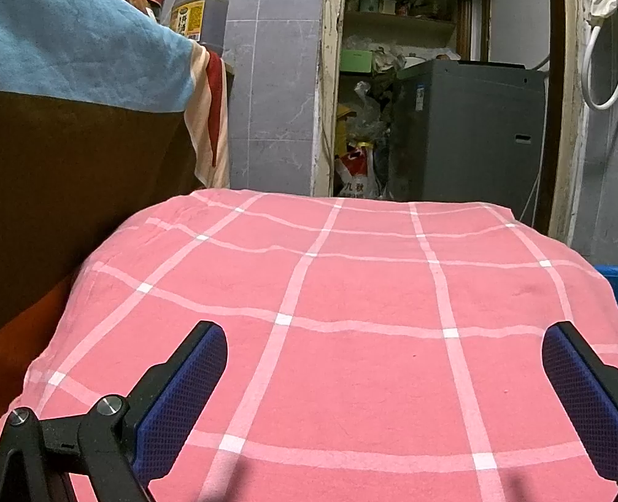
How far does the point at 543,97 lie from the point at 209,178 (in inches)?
49.86

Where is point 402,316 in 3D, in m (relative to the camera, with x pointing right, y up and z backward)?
(0.060, -0.043, -0.239)

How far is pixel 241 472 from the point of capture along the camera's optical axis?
0.436 ft

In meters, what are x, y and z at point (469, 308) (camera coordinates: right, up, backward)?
(0.111, -0.042, -0.244)

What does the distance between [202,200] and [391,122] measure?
1426 mm

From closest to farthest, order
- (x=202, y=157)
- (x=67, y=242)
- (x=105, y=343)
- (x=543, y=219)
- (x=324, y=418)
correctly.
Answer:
1. (x=324, y=418)
2. (x=105, y=343)
3. (x=67, y=242)
4. (x=202, y=157)
5. (x=543, y=219)

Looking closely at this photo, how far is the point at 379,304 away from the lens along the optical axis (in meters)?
0.252

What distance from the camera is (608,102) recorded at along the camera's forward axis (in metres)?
0.706

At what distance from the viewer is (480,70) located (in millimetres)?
1125

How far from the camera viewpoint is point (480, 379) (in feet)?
0.591

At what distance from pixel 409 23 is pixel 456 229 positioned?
1995 millimetres

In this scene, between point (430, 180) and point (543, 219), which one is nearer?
point (543, 219)

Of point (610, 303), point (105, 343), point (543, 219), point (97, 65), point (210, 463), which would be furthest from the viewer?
point (543, 219)

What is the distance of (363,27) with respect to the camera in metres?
1.893

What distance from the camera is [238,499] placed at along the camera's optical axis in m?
0.120

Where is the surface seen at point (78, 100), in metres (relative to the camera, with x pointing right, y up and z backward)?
(-0.209, 0.121, -0.266)

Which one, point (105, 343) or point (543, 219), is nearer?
point (105, 343)

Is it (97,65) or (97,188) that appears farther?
(97,188)

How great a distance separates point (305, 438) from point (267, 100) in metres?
0.833

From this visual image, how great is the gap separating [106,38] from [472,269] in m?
0.398

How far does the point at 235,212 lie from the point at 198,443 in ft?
1.045

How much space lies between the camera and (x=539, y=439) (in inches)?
5.25

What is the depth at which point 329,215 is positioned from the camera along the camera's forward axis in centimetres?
48.2
